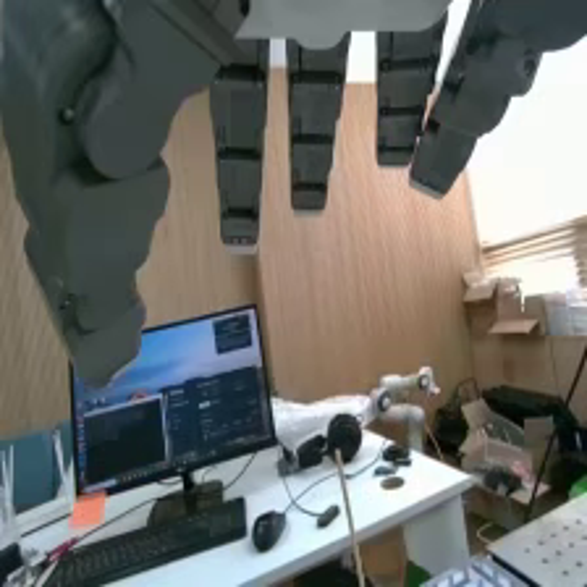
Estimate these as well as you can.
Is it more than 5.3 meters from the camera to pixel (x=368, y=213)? Nope.
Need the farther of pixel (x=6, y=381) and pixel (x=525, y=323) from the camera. Pixel (x=525, y=323) sits farther back.
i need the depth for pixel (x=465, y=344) Roughly 3.37 meters from the viewpoint.
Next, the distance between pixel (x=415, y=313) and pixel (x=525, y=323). That's roughly 0.84 meters.
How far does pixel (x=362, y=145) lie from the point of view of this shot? 3.25 meters from the camera.
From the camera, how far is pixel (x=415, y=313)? The camera is 3.20 meters from pixel (x=415, y=313).
